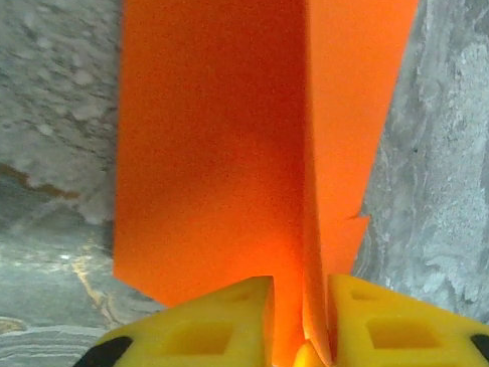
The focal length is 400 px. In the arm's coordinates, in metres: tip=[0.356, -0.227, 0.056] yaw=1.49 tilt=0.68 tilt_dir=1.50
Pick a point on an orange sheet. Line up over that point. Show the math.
Orange sheet: at (267, 16)
Where the gripper would land: (222, 224)
Gap right in the picture ≈ 0.018 m
Gap up in the picture ≈ 0.059 m
Picture right, in the arm's axes = (cos(yaw), sin(yaw)) = (cos(1.49), sin(1.49)) = (0.081, 0.997)
Picture up, in the arm's axes = (-sin(yaw), cos(yaw)) = (-0.997, 0.081)
Move = gap right * picture right + gap up * picture up = 0.018 * (0.081, 0.997) + 0.059 * (-0.997, 0.081) = (-0.057, 0.023) m
New position = tip + move = (0.356, -0.227) + (-0.057, 0.023) = (0.299, -0.204) m
Length of the move = sqrt((-0.057)^2 + 0.023^2) = 0.061 m
Lined up to begin with (within 0.02 m)? 0.061 >= 0.02, so no
